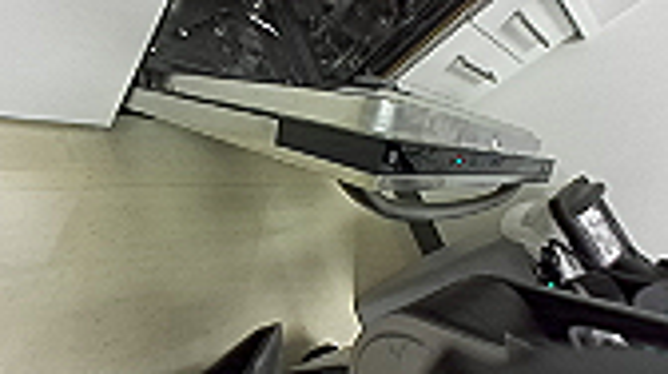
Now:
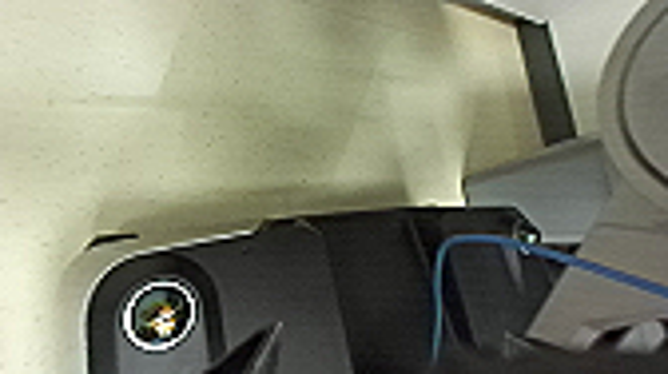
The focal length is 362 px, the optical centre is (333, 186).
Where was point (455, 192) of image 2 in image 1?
[348, 315]
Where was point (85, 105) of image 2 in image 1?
out of view
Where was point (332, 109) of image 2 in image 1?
[223, 275]
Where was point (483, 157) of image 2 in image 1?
[367, 273]
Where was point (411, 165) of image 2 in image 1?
[304, 303]
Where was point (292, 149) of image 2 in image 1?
[188, 326]
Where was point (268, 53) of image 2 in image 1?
[157, 242]
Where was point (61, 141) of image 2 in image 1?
out of view
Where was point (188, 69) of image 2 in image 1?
[79, 281]
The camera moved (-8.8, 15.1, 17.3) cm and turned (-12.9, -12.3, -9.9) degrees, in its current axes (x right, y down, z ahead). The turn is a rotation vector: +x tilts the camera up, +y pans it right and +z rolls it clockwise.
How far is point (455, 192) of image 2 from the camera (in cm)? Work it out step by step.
Same point in image 1: (348, 315)
Lens distortion: small
With the camera's turn undone = (348, 315) rotated by (12.9, 12.3, 9.9) degrees = (410, 238)
Disparity in y = 238 - 192 = 46 px
Pixels from centre = 238 - 186 = 52 px
Depth = (focal length * move down - pixels from centre * move ahead) / disparity = (362 * 15.1 - 52 * 17.3) / 46 = (5466.2 - 899.6) / 46 = 4566.6 / 46 = 99.3 cm
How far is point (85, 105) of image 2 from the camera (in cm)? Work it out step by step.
Same point in image 1: out of view, so can't triangulate
Depth ≈ 54.7 cm
